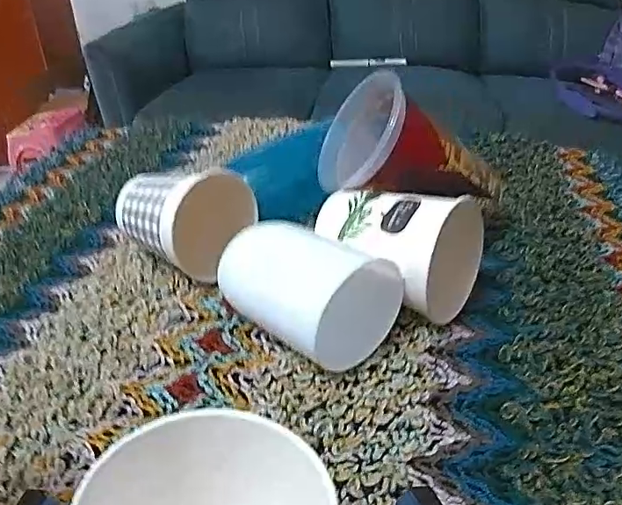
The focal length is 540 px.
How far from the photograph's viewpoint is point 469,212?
30.3 centimetres

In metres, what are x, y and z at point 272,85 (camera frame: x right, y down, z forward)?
(-0.121, -0.604, 1.892)

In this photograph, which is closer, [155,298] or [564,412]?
[564,412]

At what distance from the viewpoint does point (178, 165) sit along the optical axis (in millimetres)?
543

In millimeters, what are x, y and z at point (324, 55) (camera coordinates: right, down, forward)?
(73, -789, 2075)

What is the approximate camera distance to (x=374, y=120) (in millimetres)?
366

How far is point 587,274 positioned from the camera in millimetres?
360

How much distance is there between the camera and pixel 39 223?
45.8cm

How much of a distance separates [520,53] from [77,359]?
2034mm

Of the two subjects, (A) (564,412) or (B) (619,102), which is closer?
(A) (564,412)

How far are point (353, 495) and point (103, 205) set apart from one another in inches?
14.38

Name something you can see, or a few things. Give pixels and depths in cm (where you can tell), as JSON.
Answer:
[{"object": "clear lid", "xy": [362, 135]}, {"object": "zigzag woven cloth", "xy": [531, 436], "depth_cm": 24.5}]

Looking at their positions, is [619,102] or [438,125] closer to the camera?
[438,125]

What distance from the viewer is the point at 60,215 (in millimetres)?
465

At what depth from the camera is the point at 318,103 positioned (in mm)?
1704

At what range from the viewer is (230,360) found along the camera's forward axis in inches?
11.63

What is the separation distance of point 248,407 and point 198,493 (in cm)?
11.1

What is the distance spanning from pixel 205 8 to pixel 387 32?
73.5 centimetres
